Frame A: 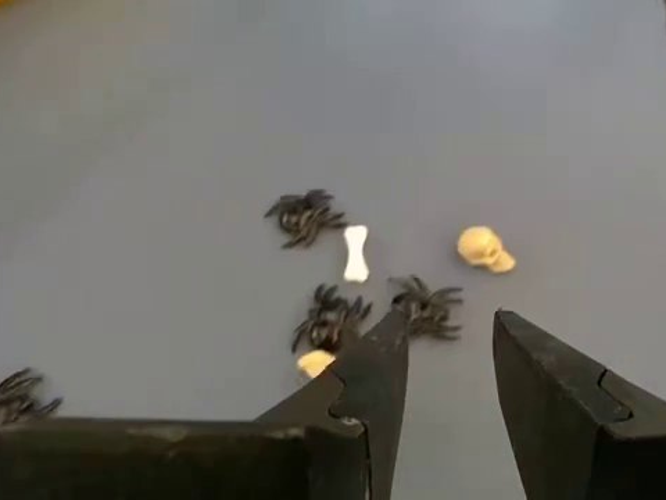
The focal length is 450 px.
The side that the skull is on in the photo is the right.
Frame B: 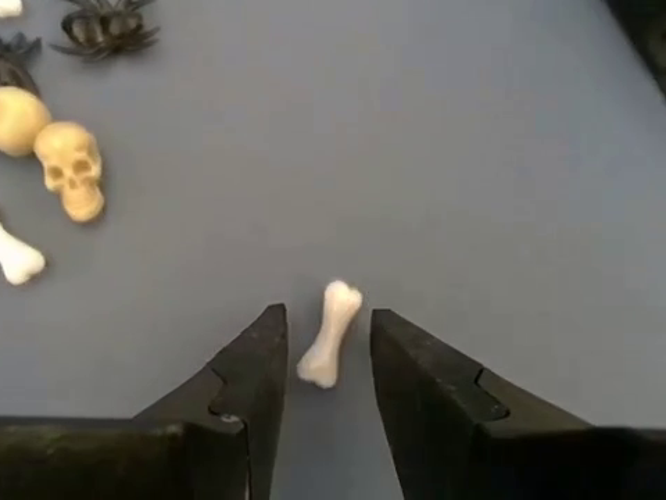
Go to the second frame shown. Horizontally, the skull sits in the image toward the left.
